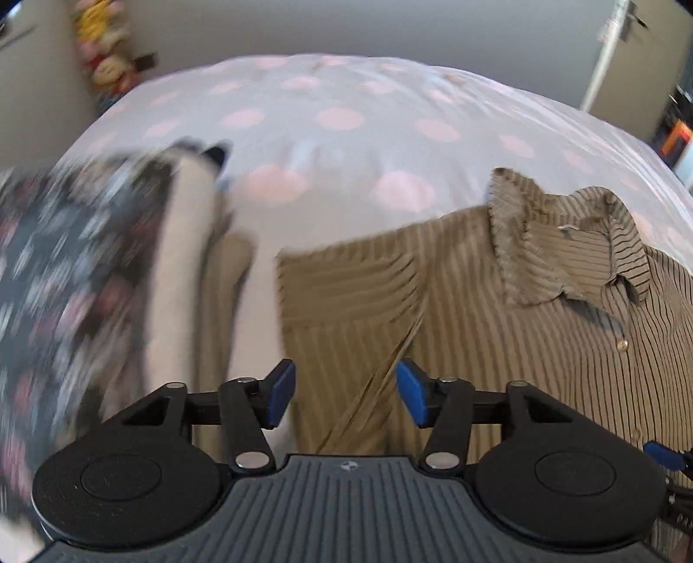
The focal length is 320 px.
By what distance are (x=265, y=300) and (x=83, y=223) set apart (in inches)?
5.93

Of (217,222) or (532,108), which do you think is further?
(532,108)

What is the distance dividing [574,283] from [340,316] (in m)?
0.242

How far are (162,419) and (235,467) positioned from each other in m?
0.037

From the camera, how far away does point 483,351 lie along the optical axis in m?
0.235

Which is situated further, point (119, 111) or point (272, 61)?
point (272, 61)

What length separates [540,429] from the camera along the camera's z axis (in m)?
0.063

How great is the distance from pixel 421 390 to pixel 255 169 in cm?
32.2

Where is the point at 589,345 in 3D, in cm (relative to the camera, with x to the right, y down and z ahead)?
(23.0, 5.0, 24.3)

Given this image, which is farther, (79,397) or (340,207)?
(340,207)

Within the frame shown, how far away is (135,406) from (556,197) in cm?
47.6

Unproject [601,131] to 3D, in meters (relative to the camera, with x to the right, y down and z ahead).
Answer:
(0.686, -0.438, 0.587)

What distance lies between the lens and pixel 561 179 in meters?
0.399

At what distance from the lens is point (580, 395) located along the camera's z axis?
0.715 ft

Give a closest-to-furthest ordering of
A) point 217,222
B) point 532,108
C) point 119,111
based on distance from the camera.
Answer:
point 217,222
point 119,111
point 532,108

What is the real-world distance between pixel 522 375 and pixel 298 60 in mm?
717

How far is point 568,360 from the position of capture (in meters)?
0.233

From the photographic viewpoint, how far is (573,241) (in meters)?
0.320

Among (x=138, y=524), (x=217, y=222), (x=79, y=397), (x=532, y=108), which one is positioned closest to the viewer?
(x=138, y=524)

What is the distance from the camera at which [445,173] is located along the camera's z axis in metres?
0.362

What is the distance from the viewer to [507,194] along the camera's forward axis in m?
0.319

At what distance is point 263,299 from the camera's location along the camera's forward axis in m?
0.250

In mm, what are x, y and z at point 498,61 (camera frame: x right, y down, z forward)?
(680, -1046, 1060)
